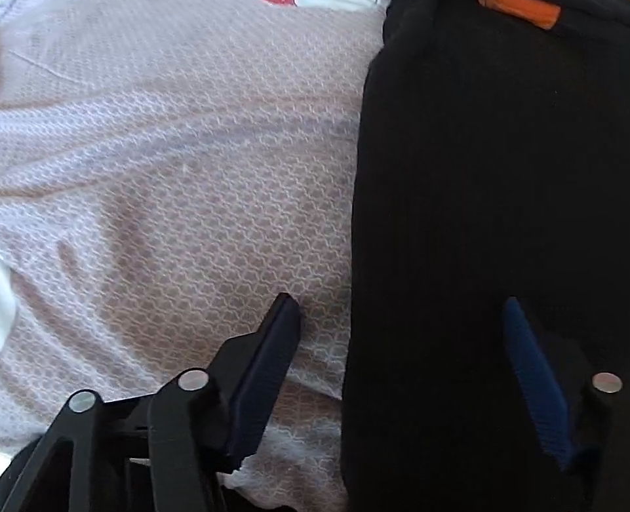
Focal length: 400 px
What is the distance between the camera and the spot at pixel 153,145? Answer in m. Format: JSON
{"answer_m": 0.147}
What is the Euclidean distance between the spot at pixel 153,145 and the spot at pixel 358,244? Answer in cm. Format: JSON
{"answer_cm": 9.1}
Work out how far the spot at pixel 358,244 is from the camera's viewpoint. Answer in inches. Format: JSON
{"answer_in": 4.6}
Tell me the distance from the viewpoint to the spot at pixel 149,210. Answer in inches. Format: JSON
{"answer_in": 5.3}
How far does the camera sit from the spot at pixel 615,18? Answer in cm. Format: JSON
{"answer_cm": 17.3}
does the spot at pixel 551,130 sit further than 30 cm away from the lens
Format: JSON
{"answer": false}
